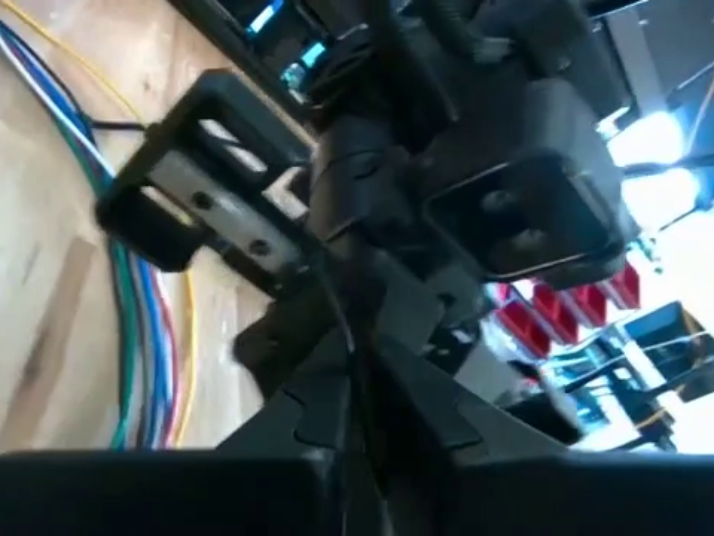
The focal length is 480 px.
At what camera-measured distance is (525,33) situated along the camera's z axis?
17.3 centimetres

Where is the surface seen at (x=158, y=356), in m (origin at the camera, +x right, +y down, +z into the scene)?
(-0.078, 0.035, 0.183)

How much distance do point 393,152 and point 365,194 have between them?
0.079 ft

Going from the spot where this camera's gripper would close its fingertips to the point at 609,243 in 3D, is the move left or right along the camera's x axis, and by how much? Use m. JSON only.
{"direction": "right", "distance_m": 0.071}

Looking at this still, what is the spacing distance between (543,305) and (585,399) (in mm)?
989

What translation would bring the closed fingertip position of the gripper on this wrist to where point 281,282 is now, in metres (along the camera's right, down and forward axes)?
(-0.023, -0.014, 0.029)

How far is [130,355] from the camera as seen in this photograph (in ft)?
0.563

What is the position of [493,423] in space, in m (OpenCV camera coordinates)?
(0.018, 0.021, 0.066)

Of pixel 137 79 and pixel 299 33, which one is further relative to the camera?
pixel 299 33

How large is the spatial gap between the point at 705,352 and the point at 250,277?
331.9cm

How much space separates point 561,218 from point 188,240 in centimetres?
11.0

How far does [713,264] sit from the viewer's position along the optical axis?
12.716 ft

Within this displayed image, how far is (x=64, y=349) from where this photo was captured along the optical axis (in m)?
0.151

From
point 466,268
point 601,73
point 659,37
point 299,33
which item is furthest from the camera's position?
point 659,37

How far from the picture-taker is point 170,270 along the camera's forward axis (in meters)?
0.141

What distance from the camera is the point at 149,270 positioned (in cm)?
20.7

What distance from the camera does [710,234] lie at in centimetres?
390.4

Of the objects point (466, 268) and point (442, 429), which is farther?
point (466, 268)

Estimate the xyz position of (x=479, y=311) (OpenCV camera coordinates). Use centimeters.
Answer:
(4.0, 1.4, 16.3)

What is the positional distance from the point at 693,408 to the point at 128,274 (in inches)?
146.43

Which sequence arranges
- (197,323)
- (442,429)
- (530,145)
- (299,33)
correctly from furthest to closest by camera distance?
(299,33), (197,323), (530,145), (442,429)

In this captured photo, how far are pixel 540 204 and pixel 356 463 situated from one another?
0.086 metres

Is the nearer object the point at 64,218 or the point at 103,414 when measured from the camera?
the point at 103,414

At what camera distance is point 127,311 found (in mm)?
183

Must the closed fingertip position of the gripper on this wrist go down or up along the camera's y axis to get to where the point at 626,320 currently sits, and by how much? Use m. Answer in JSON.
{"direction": "down", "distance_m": 0.326}

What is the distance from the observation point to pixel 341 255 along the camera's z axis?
13.5cm

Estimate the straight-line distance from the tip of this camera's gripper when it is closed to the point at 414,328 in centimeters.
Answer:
2.3
